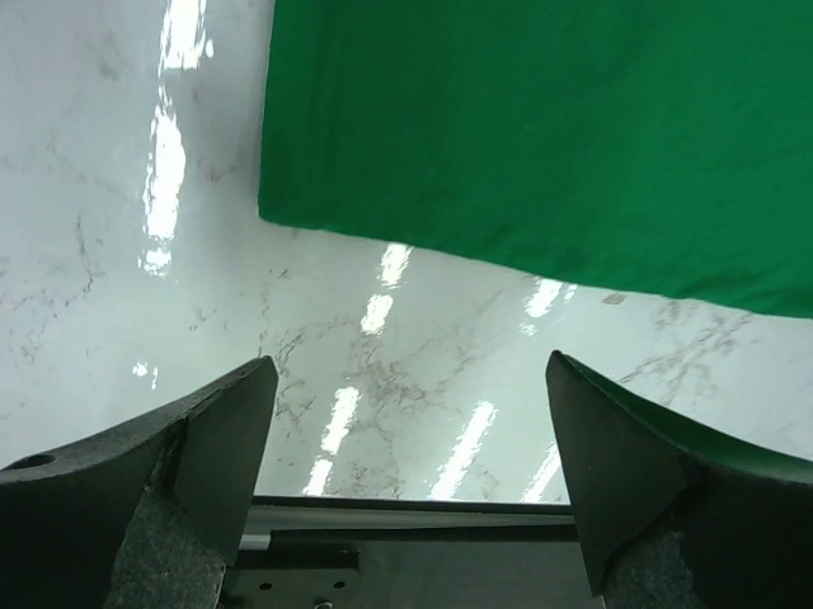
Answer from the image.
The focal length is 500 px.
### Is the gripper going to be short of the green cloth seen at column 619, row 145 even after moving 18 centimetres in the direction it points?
no

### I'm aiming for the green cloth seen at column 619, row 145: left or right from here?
right

